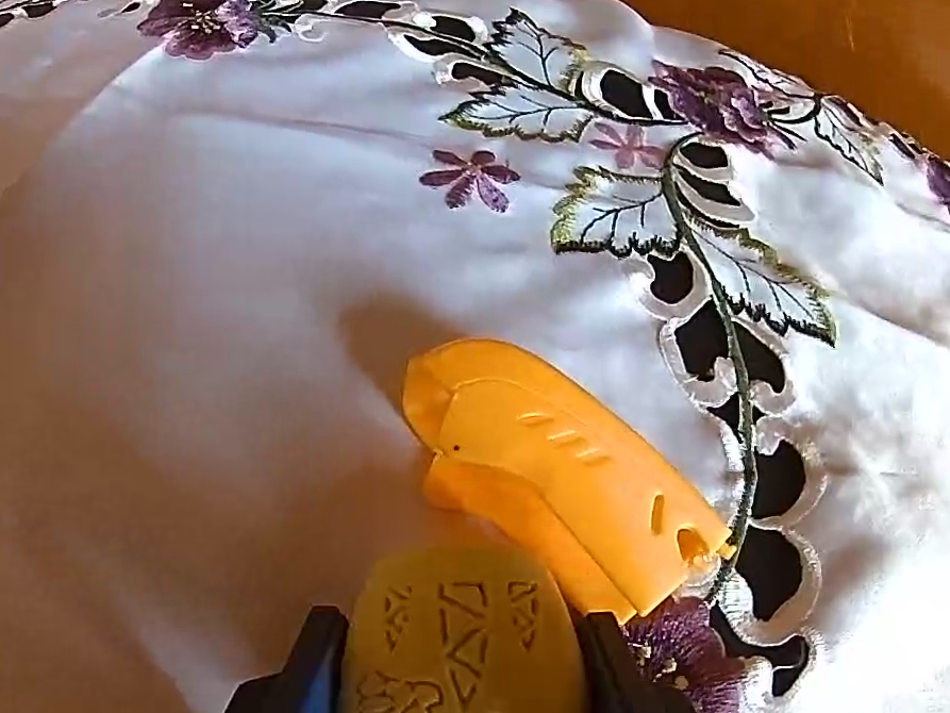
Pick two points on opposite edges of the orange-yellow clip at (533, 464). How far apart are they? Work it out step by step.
Physical span: about 6.8 cm
Edges: (406, 369), (688, 580)
Span in pixels = sqrt((688 - 406)^2 + (580 - 369)^2) = 352 px
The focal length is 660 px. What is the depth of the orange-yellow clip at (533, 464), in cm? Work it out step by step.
Depth = focal length * physical span / span in pixels = 660 * 6.8 / 352 = 12.8 cm
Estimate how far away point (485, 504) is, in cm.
12.7
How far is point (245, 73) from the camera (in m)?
0.19
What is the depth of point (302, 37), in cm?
20.5
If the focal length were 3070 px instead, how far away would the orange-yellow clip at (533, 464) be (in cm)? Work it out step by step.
Depth = focal length * physical span / span in pixels = 3070 * 6.8 / 352 = 59.3 cm
